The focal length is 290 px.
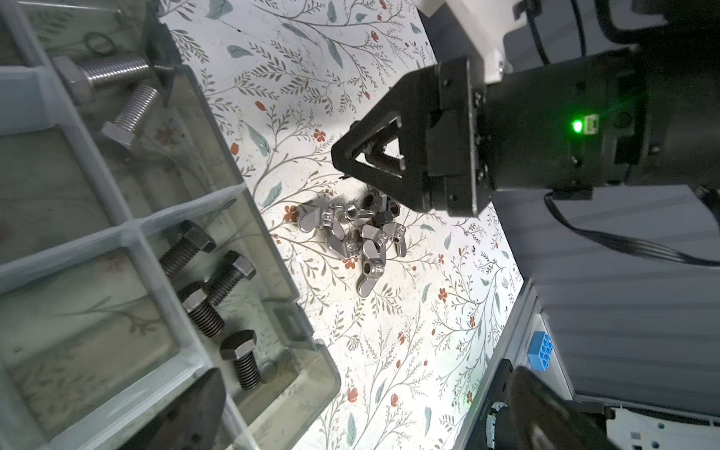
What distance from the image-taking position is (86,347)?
0.536 ft

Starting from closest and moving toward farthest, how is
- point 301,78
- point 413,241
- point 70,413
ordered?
point 70,413, point 301,78, point 413,241

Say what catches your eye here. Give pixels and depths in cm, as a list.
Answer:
- nuts (358, 229): 30.7 cm
- containers (128, 229): 14.0 cm

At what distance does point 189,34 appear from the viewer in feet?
0.770

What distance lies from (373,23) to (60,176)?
395 mm

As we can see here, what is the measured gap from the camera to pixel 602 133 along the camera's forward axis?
0.114 m

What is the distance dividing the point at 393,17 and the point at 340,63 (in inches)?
6.97

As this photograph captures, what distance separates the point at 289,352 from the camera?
0.773 feet

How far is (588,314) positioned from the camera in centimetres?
55.9

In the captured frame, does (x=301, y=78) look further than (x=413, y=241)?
No

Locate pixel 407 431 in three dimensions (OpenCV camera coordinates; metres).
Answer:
(0.050, 0.202, 0.303)

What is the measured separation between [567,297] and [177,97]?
695mm

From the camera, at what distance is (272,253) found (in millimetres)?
196

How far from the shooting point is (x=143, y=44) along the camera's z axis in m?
0.195

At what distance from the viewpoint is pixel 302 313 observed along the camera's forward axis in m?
0.205

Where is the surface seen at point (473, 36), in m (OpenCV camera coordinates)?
(0.054, -0.083, 0.134)

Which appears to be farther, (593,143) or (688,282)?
(688,282)

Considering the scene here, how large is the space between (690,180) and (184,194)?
0.908ft
